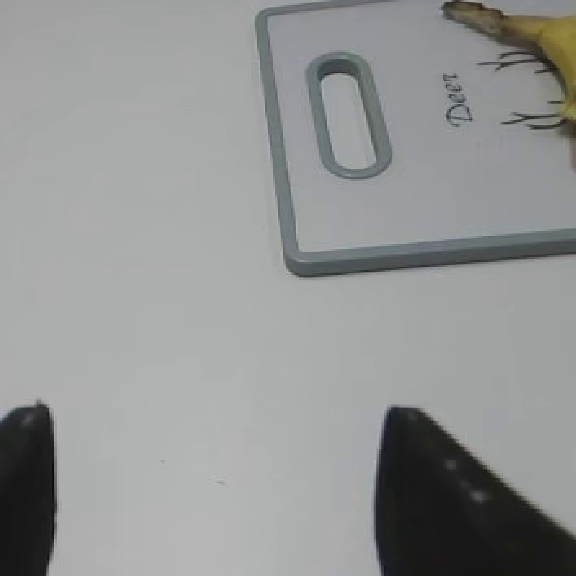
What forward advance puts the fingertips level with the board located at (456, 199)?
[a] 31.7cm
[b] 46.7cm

a

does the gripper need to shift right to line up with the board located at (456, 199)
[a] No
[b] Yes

b

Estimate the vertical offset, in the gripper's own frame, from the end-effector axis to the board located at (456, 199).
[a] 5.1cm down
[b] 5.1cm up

a

